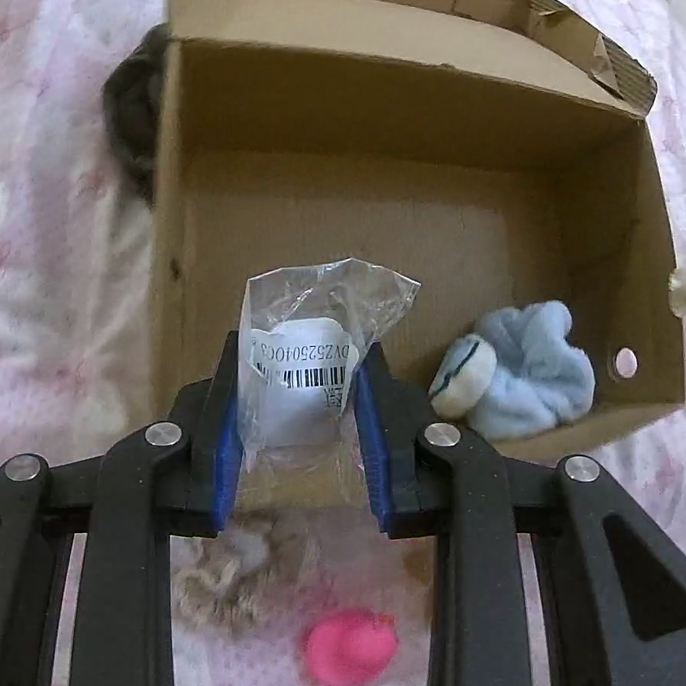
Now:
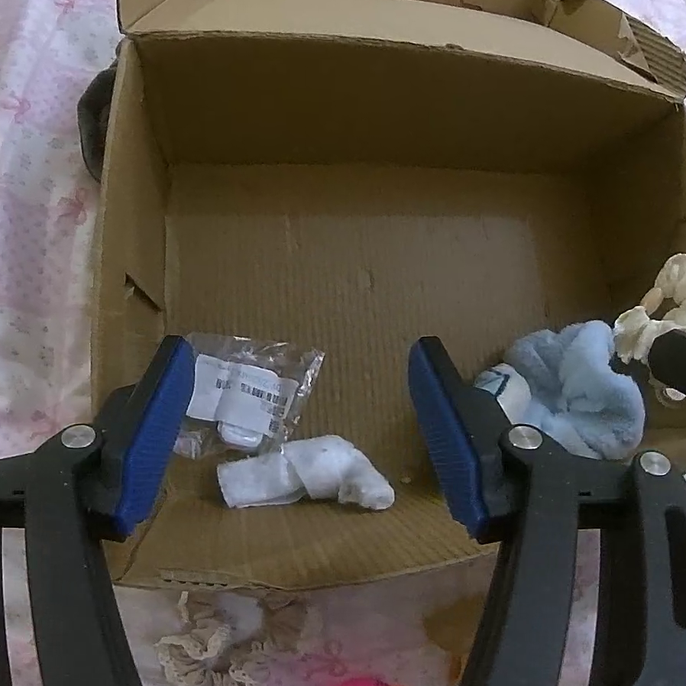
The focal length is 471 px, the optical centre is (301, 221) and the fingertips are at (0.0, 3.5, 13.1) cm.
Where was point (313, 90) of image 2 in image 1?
[327, 93]
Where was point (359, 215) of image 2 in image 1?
[355, 200]
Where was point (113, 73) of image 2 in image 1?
[147, 66]
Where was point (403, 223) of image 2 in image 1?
[393, 209]
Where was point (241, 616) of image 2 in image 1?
[249, 551]
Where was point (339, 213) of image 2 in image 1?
[338, 198]
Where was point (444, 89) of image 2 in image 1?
[437, 98]
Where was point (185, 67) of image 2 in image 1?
[220, 70]
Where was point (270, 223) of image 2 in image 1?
[277, 204]
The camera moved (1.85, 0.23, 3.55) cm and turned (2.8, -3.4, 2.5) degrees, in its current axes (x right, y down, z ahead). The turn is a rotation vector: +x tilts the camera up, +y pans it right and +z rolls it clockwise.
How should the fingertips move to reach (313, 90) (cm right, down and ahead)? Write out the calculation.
Match in image 1: (327, 93)
Lens distortion: small
With the camera's turn undone = (327, 93) rotated by (-2.8, 3.4, -2.5) degrees = (350, 115)
Parallax in x = 350 − 313 = 37 px
Pixels from centre = 350 − 301 = 49 px
Depth = (focal length × move right − pixels from centre × move ahead) / parallax = (471 × 1.85 − 49 × 3.55) / 37 = (871.35 − 173.95) / 37 = 697.4 / 37 = 18.8 cm
Right of the camera ≈ 0.5 cm
Down from the camera ≈ -5.4 cm
From the fingertips = (right, down, depth) − fingertips = (0.5, -5.4, 18.8) − (0.0, 3.5, 13.1) = (0.5, -8.9, 5.7) cm
Between the fingers? no
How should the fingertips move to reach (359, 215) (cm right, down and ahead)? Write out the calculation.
Match in image 1: (355, 200)
Lens distortion: small
With the camera's turn undone = (355, 200) rotated by (-2.8, 3.4, -2.5) degrees = (383, 220)
Parallax in x = 383 − 359 = 24 px
Pixels from centre = 383 − 301 = 82 px
Depth = (focal length × move right − pixels from centre × move ahead) / parallax = (471 × 1.85 − 82 × 3.55) / 24 = (871.35 − 291.1) / 24 = 580.25 / 24 = 24.2 cm
Right of the camera = (x − centre x) × depth / focal length = (359 − 301) × 24.2 / 471 = 3.0 cm
Down from the camera = (y − centre y) × depth / focal length = (215 − 221) × 24.2 / 471 = -0.3 cm
From the fingertips = (right, down, depth) − fingertips = (3.0, -0.3, 24.2) − (0.0, 3.5, 13.1) = (3.0, -3.8, 11.1) cm
Between the fingers? no
